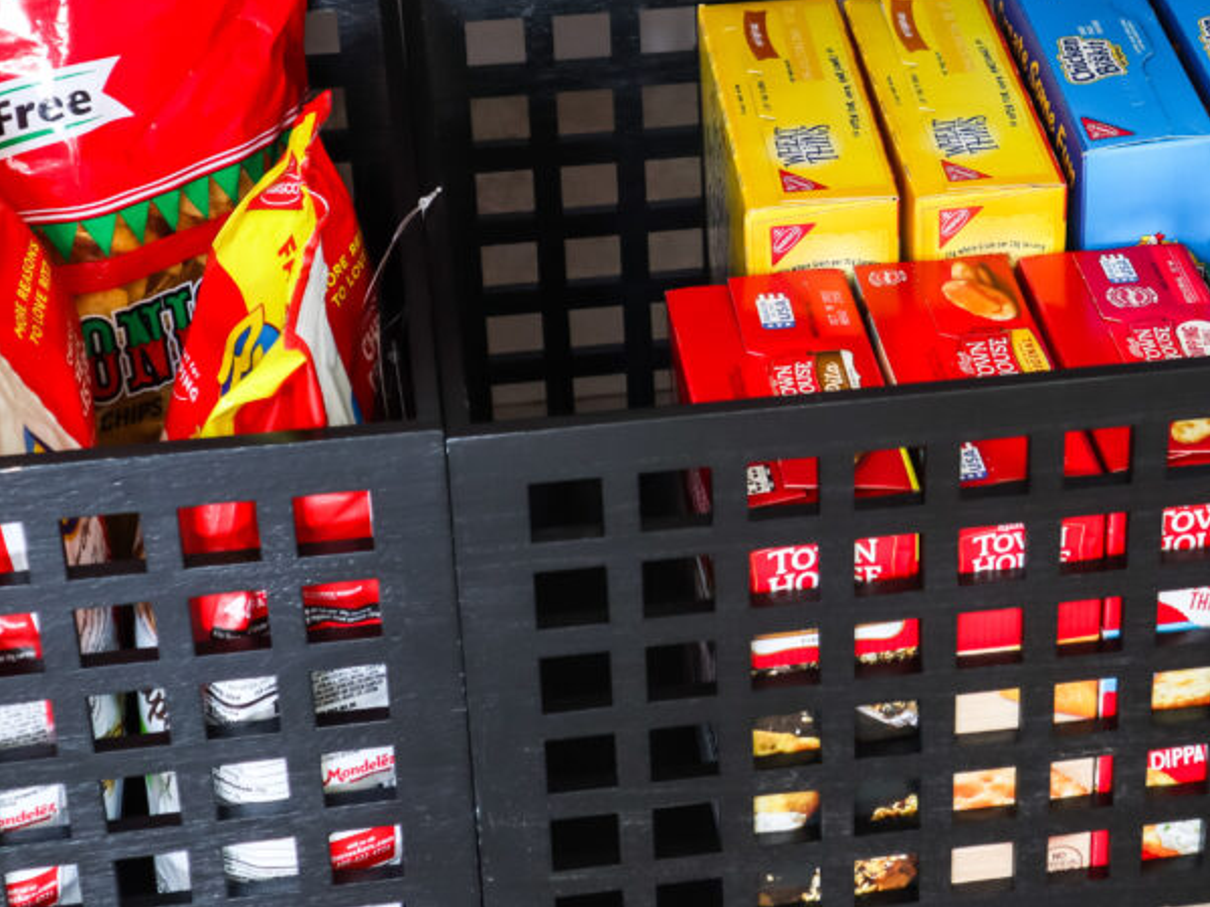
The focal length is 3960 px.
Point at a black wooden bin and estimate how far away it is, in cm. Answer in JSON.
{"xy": [683, 607], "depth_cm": 149.9}
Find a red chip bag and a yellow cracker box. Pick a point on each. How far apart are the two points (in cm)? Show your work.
Red chip bag: pixel (279, 338), depth: about 149.4 cm
Yellow cracker box: pixel (790, 142), depth: about 159.3 cm
Gap across the image: about 20.2 cm
Depth gap = 159.3 - 149.4 = 9.9 cm
Distance = sqrt(gap across the image^2 + depth gap^2) = sqrt(20.2^2 + 9.9^2) = 22.5 cm
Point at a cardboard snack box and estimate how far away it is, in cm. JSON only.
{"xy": [786, 366], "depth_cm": 151.4}
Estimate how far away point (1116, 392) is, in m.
1.479
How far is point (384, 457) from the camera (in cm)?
144.2
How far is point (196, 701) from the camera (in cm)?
147.5
